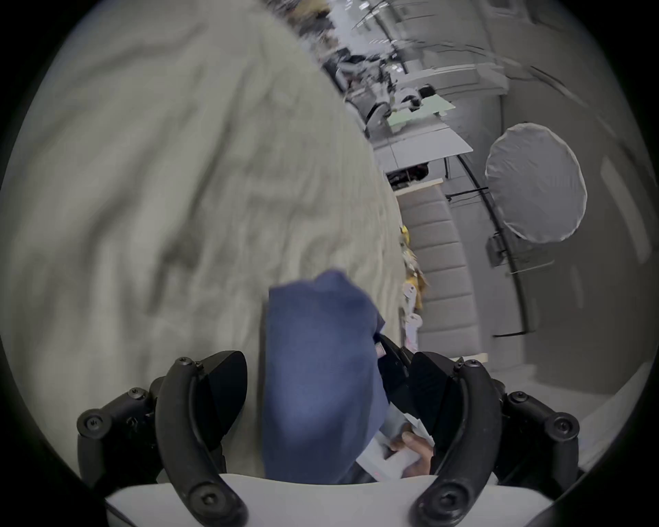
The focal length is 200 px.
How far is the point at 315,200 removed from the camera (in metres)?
0.22

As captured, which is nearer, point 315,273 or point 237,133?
point 237,133

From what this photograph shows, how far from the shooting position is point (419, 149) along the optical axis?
2.54 m

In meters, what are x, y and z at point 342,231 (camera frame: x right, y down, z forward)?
(0.018, -0.048, 0.279)

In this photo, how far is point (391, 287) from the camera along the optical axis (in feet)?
1.79

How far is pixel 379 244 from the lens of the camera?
49.9cm

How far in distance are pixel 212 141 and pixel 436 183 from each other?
144.9 cm

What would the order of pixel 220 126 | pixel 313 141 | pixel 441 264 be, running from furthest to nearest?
1. pixel 441 264
2. pixel 313 141
3. pixel 220 126

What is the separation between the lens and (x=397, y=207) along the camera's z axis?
122.6 centimetres

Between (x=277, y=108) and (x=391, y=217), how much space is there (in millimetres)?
727

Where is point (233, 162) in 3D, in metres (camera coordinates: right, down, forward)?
(-0.072, -0.076, 0.121)

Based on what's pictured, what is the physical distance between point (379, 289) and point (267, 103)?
38.7 cm

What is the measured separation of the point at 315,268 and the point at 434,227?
1118 mm

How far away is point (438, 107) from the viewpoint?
2.59 metres

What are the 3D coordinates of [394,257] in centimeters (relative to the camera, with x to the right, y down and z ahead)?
(23.3, -2.5, 68.3)

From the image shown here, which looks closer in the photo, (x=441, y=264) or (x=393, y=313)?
(x=393, y=313)

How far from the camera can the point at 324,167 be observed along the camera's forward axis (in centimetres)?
27.1

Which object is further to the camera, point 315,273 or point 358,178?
point 358,178

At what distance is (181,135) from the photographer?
79mm

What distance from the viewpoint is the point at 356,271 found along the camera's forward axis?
0.29 meters

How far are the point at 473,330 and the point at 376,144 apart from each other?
11.590 ft

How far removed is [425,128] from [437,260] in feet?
10.62

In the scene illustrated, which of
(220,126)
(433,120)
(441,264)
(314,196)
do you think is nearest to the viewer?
(220,126)
